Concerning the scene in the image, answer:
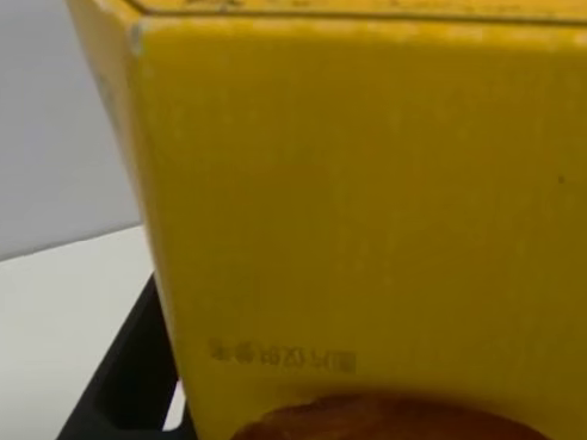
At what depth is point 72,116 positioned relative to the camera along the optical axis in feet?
1.227

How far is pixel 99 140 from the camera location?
38.8 cm

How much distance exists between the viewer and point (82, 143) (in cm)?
38.7

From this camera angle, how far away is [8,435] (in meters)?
0.347

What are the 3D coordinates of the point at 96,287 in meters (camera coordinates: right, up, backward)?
(-0.103, -0.035, -0.407)

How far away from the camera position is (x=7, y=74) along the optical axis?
350mm

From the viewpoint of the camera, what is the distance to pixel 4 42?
338 mm

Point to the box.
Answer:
(449, 190)

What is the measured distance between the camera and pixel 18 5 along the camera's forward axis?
1.078 feet

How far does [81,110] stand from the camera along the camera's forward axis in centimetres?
37.3
